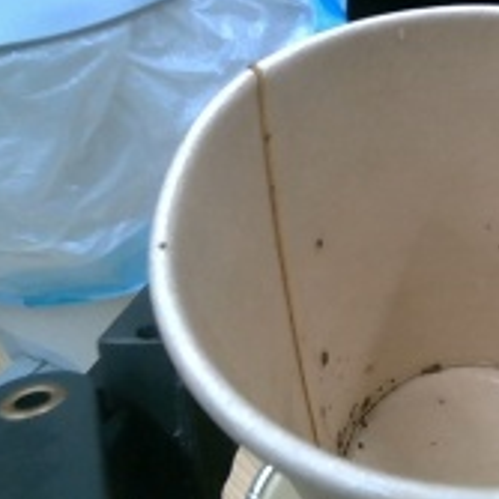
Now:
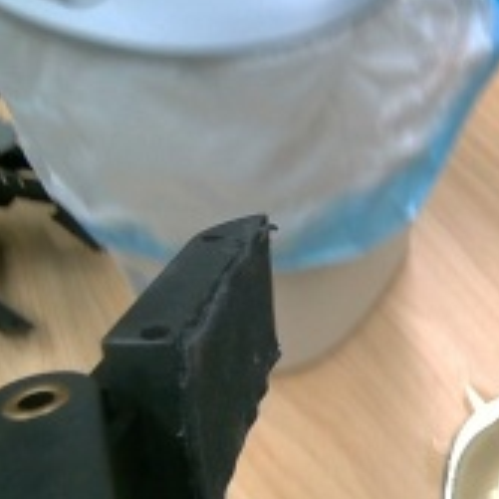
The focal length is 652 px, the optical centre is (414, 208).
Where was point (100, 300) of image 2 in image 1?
out of view
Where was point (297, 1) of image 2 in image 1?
[63, 0]
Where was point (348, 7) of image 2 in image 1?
[126, 7]
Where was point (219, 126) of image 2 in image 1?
out of view
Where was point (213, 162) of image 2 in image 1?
out of view
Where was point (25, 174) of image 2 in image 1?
out of view
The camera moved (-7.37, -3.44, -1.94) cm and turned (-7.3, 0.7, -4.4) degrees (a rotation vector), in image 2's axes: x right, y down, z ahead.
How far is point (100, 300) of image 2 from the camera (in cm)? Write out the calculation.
Same point in image 1: out of view, so can't triangulate
Depth: about 42.8 cm
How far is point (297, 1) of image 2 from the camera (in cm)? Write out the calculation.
Same point in image 1: (63, 0)
Lens distortion: small
Without the rotation = (63, 0) rotated by (7.3, -0.7, 4.4) degrees = (55, -127)
Shift in x = 55 - 297 = -242 px
Pixels from centre = 55 - 414 = -359 px
Depth = (focal length * move right - pixels from centre * move ahead) / shift = (652 * (-7.37) - (-359) * (-1.94)) / (-242) = (-4805.24 - 696.46) / (-242) = -5501.7 / (-242) = 22.7 cm
